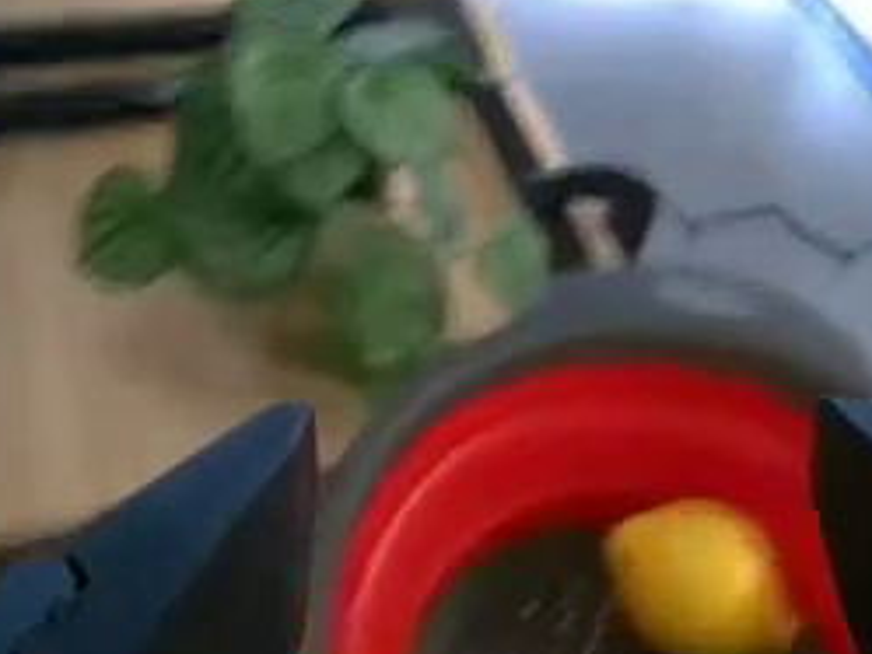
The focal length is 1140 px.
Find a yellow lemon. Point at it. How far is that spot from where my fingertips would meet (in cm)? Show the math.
Where the fingertips would meet: pixel (587, 437), depth ≈ 10.9 cm
Yellow lemon: pixel (691, 554), depth ≈ 32.2 cm
Forward = object depth − fingertip depth = 32.2 − 10.9 = 21.3 cm
Right of the fingertips ≈ 5.0 cm
Down from the fingertips ≈ 7.0 cm
Distance = √(forward² + right² + down²) = √(21.3² + 5.0² + 7.0²) = 23.0 cm
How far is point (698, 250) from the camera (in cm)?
187.6
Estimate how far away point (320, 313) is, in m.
0.555
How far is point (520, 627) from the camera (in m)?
0.330
